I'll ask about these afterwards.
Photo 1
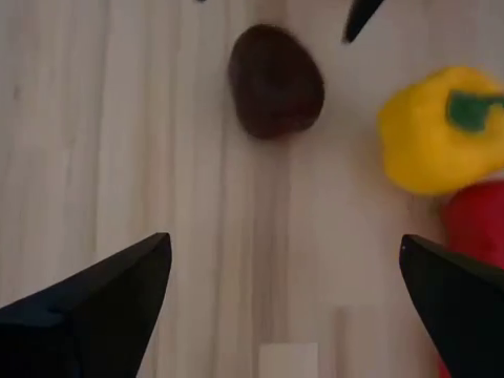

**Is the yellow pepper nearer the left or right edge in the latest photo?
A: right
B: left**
A: right

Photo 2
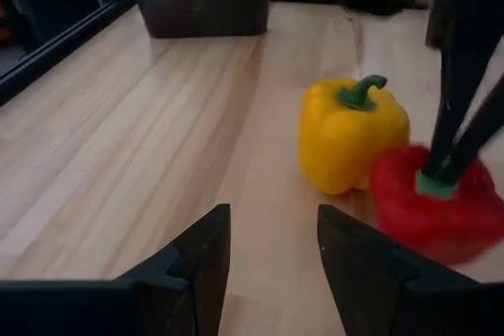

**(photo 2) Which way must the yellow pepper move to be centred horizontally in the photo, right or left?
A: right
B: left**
B: left

